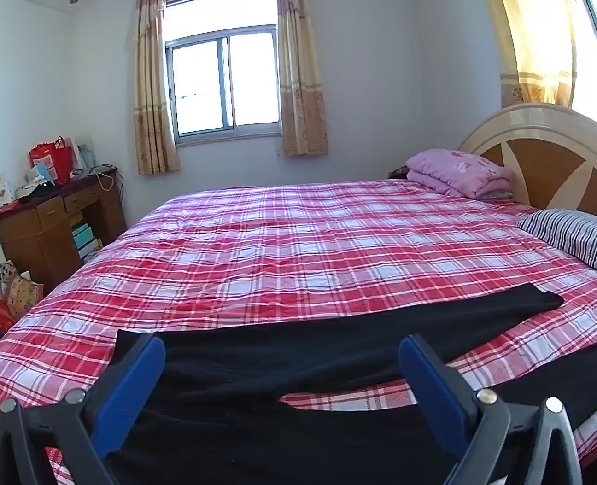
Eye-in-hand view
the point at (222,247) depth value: 781 millimeters
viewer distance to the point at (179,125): 2225 millimeters
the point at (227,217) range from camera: 1040 millimeters
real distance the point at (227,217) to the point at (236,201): 250 millimeters
